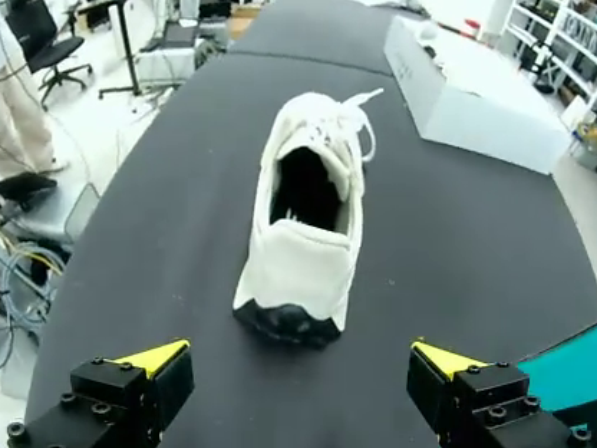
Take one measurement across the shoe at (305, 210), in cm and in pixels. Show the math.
True size ≈ 7.3 cm
Edge pixels: (256, 201), (361, 221)
Size in pixels = sqrt((361 - 256)^2 + (221 - 201)^2) = 107 px
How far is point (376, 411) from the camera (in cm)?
20.9
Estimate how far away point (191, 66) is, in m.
1.574
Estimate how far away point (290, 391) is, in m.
0.213
